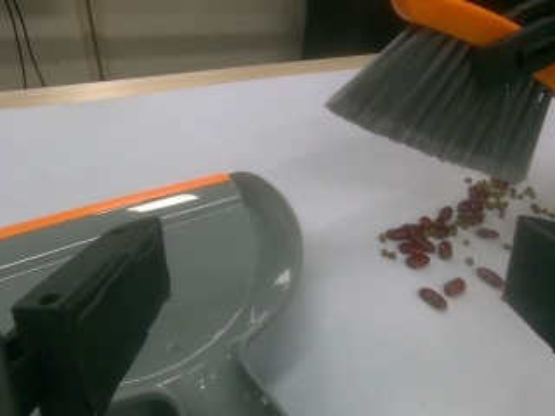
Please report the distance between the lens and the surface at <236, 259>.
22 centimeters
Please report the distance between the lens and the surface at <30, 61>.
119 centimeters
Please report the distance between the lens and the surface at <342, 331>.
19 centimeters
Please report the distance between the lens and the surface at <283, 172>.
30 centimeters
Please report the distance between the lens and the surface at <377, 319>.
19 centimeters
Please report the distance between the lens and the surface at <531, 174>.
33 centimeters
